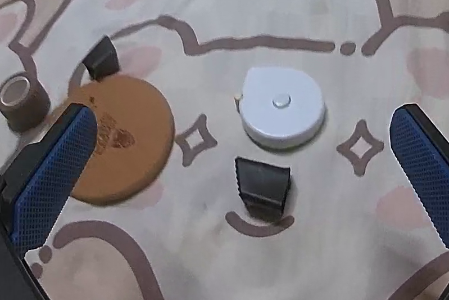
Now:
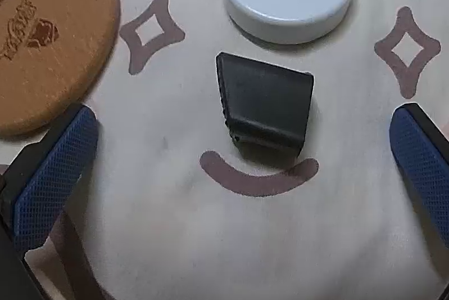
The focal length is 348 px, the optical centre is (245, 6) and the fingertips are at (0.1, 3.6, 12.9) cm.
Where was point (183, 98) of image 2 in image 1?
[215, 181]
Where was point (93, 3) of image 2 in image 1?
[155, 119]
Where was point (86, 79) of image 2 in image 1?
[155, 169]
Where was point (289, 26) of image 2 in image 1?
[280, 139]
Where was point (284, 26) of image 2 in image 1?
[277, 139]
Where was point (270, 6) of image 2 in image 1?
[268, 127]
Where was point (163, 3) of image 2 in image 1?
[203, 122]
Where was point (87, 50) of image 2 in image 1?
[154, 151]
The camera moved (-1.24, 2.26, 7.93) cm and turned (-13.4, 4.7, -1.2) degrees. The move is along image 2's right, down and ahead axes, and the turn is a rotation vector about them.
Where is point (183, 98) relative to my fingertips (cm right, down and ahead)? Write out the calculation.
Match in image 1: (215, 181)
Lens distortion: too large to triangulate
Estimated depth ≈ 11.5 cm
Right of the camera = (x − centre x) × depth ÷ focal length = (183 − 245) × 11.5 ÷ 348 = -2.0 cm
Down from the camera = (y − centre y) × depth ÷ focal length = (98 − 6) × 11.5 ÷ 348 = 3.0 cm
Offset = (right, down, depth) − fingertips = (-2.0, 3.0, 11.5) − (0.1, 3.6, 12.9) = (-2.1, -0.6, -1.4) cm
If I closed now, would that point be between the fingertips? maybe
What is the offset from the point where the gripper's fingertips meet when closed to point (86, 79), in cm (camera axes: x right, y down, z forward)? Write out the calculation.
Match in image 1: (155, 169)
Lens distortion: large, but it has little effect on this depth
Corrected for the turn = (155, 169) rotated by (13.4, -4.7, 1.2) degrees = (129, 79)
Shift in x = 129 − 86 = 43 px
Pixels from centre = 129 − 245 = -116 px
Depth = (focal length × move right − pixels from centre × move ahead) ÷ shift = (348 × (-1.24) − (-116) × 7.93) ÷ 43 = (-431.52 − (-919.88)) ÷ 43 = 488.36 ÷ 43 = 11.4 cm
Right of the camera ≈ -5.8 cm
Down from the camera ≈ 2.6 cm
Offset = (right, down, depth) − fingertips = (-5.8, 2.6, 11.4) − (0.1, 3.6, 12.9) = (-5.9, -1.0, -1.5) cm
If I closed now, would that point be between the fingertips? no
